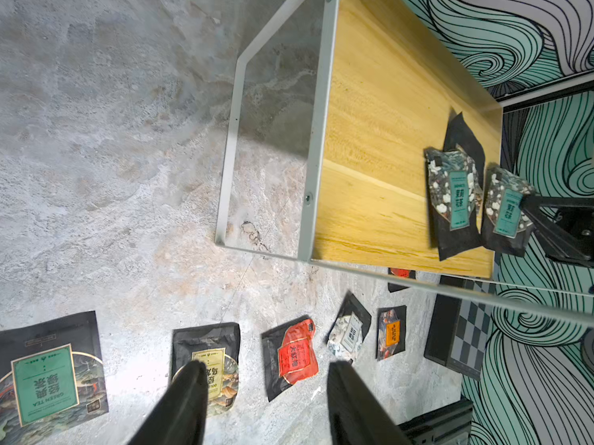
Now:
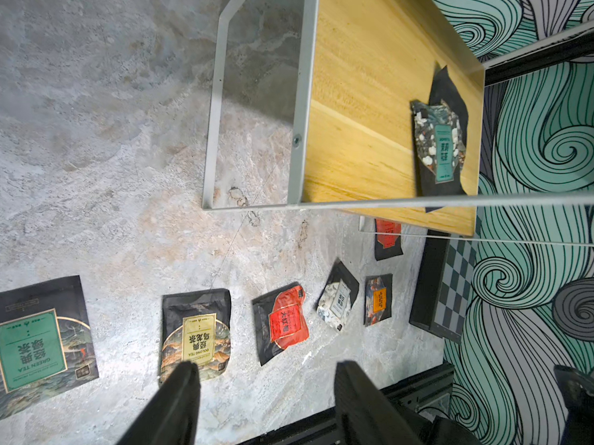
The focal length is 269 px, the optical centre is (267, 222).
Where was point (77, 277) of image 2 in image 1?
[93, 312]
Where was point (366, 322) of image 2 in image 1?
[378, 357]
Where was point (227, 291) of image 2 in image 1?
[237, 325]
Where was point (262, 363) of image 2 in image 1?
[269, 398]
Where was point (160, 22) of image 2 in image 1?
[181, 68]
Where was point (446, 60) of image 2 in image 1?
[461, 105]
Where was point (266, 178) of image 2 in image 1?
[279, 211]
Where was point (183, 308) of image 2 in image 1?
[193, 343]
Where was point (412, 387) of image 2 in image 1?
[427, 425]
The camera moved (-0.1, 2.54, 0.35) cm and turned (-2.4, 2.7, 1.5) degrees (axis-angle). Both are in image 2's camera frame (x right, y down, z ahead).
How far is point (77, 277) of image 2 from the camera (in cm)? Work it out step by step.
Match in image 1: (93, 312)
Lens distortion: small, but non-square pixels can throw off triangulation
Estimated depth: about 23.1 cm
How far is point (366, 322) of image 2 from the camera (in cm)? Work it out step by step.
Match in image 1: (378, 357)
Lens distortion: small, but non-square pixels can throw off triangulation
Estimated depth: about 47.1 cm
